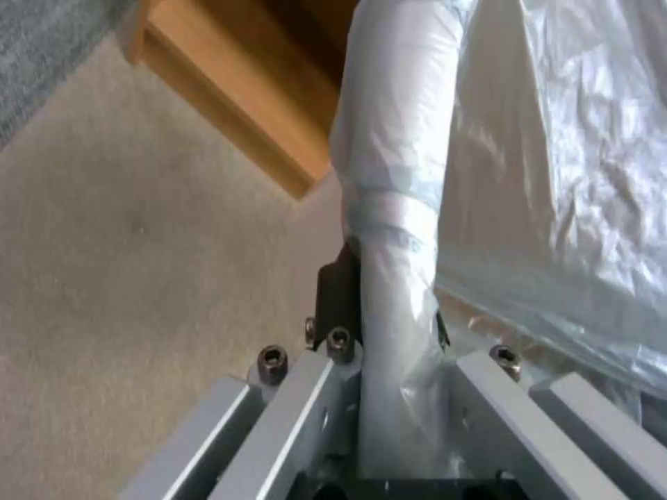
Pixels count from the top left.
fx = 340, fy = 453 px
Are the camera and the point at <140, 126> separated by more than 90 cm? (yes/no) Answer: No.
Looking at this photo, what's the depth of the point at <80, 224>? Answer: 37.1 cm.
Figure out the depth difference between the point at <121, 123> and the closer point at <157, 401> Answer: 6.1 cm.
